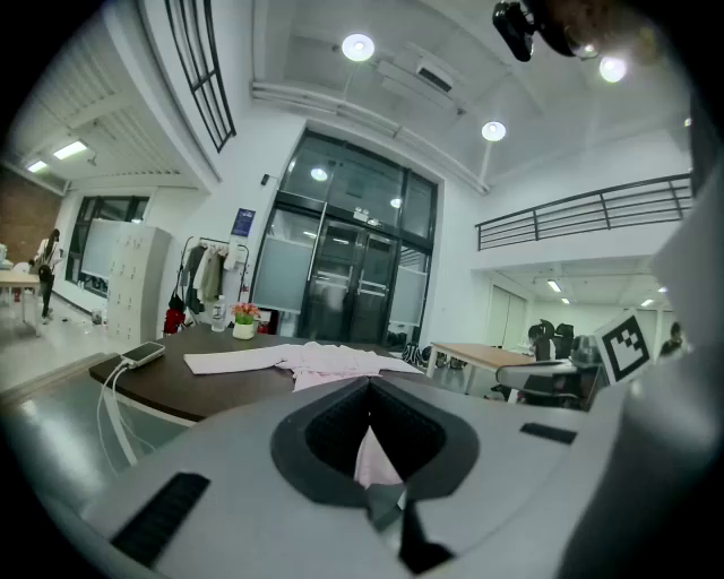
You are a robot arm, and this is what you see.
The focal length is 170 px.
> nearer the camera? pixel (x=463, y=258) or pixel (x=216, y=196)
That would be pixel (x=216, y=196).
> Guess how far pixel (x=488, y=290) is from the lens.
About 4.31 meters.
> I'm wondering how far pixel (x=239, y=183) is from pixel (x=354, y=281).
Around 2.70 meters.
